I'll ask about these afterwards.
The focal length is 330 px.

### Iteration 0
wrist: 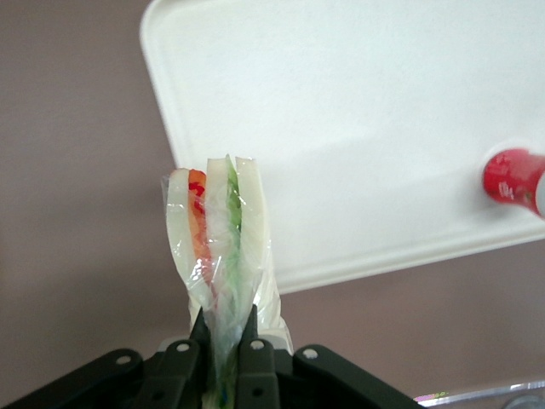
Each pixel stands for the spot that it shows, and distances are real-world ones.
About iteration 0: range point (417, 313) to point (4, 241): 16.2 inches

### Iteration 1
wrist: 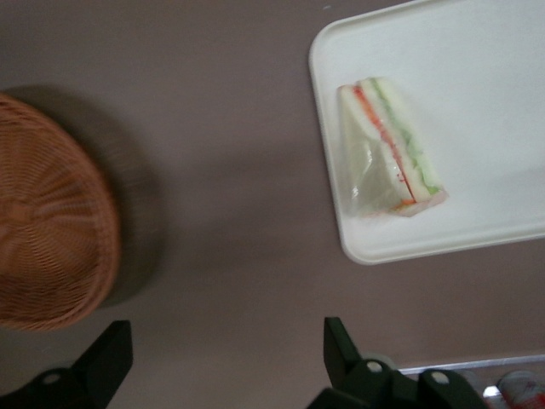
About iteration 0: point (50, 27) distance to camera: 10.5 inches
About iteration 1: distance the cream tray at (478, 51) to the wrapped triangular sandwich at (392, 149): 4.8 inches
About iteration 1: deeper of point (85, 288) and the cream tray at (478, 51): Point (85, 288)
